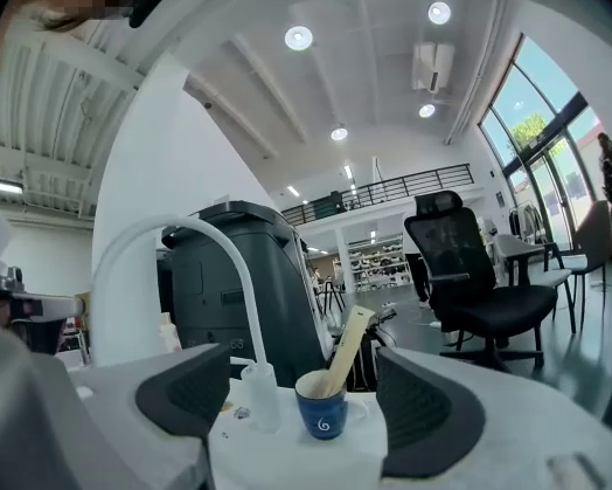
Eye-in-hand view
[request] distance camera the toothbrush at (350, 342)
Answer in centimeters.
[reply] 23.7 centimeters
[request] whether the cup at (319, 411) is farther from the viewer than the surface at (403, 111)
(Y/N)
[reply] N
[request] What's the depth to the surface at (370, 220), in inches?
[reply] 197.1 inches
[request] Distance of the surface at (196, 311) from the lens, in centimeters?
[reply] 56.8 centimeters
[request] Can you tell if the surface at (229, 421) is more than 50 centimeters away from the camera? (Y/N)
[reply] N
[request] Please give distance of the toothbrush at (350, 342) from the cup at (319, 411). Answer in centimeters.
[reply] 10.9 centimeters
